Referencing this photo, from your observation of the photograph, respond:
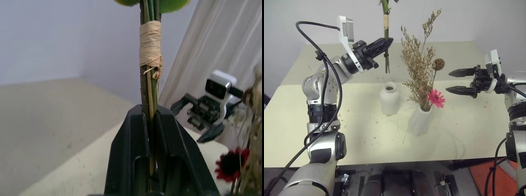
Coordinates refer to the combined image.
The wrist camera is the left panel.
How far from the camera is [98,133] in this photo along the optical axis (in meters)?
0.462

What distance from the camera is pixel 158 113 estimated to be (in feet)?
0.263

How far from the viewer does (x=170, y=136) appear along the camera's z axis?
0.067 m

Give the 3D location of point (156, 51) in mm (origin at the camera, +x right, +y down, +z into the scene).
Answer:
(13, -25, 82)

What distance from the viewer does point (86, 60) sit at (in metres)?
0.869

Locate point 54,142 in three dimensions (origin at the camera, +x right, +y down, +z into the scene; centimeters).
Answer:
(-18.0, 10.2, 37.6)

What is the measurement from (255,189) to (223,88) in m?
0.172

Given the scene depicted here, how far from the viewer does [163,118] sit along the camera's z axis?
3.00 inches

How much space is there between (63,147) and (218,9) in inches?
60.61

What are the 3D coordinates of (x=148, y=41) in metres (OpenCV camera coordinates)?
(0.009, -0.030, 0.082)

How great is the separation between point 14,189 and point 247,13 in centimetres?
164.1

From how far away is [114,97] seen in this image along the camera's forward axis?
798 millimetres

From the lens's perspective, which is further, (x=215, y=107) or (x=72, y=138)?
(x=72, y=138)

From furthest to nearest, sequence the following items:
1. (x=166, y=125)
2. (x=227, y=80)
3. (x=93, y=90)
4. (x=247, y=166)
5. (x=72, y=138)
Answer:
(x=93, y=90)
(x=72, y=138)
(x=227, y=80)
(x=247, y=166)
(x=166, y=125)

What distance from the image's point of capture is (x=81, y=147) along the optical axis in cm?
39.2

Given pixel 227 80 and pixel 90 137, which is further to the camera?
pixel 90 137

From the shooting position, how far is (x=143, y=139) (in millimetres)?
65

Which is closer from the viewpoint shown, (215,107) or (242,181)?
(242,181)

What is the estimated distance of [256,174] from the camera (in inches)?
5.95

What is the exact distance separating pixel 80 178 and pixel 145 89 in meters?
0.295

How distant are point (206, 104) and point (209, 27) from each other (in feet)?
4.374

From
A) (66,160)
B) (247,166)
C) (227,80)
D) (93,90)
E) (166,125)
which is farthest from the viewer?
(93,90)

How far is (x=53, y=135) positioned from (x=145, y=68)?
386 millimetres
